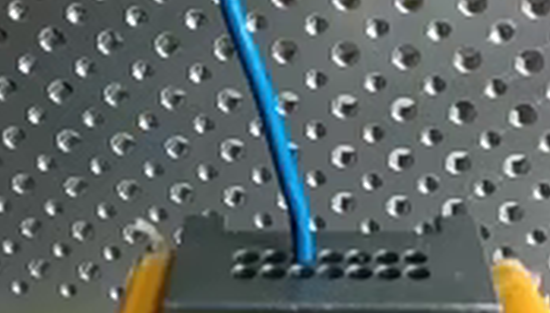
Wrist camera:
Please report the distance between the lens and the grey multi-hole connector located at <327, 289>. Measure in centimeters.

I'd say 11.6 cm.

what is distance of the point at <105, 128> to the camera
Measure in centimeters.

33.9 cm, roughly.

Which lies at a shorter distance from the camera: the point at <194, 254> or the point at <406, 159>?

The point at <194, 254> is closer to the camera.

depth from camera for the point at <352, 210>
Measure in centimeters.

Roughly 34.2 cm from the viewpoint.

Find the real distance, not the image one, between the point at <434, 61> and the grey multi-hole connector located at <327, 289>. Measure in centimeters.

roughly 20.2 cm

What depth does the camera see the point at <434, 61> at? Measure in centimeters.

I'd say 30.7 cm.

Compute the depth of the point at <235, 115> in camera coordinates. Measure in centimeters.

32.8 cm, roughly.

Can you measure the point at <134, 150> to the point at <194, 254>? Measure in centimeters.

Somewhere around 22.3 cm.

